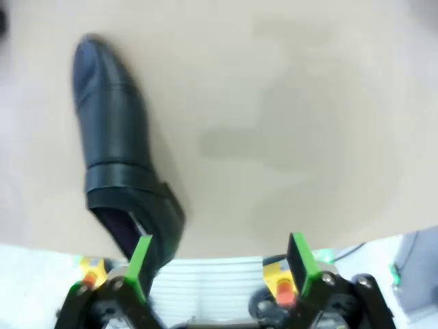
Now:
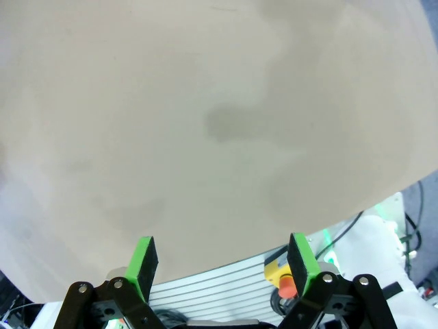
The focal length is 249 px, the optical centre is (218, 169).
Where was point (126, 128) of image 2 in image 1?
[231, 72]
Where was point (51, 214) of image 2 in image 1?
[61, 141]
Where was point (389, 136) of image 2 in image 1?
out of view
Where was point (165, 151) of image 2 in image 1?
[264, 116]
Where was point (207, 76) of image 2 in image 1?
[343, 63]
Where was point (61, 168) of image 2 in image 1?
hidden
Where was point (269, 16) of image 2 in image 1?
[408, 43]
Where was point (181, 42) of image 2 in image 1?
[334, 19]
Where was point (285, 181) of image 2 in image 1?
[357, 189]
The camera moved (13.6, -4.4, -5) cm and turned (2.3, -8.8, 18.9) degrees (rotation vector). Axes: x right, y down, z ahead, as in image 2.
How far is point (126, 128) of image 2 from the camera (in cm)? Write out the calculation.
In image 1: (231, 72)
Lens distortion: too large to triangulate
Estimated depth ≈ 29.8 cm
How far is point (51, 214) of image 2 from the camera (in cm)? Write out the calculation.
In image 1: (61, 141)
Lens distortion: too large to triangulate
Estimated depth ≈ 38.4 cm
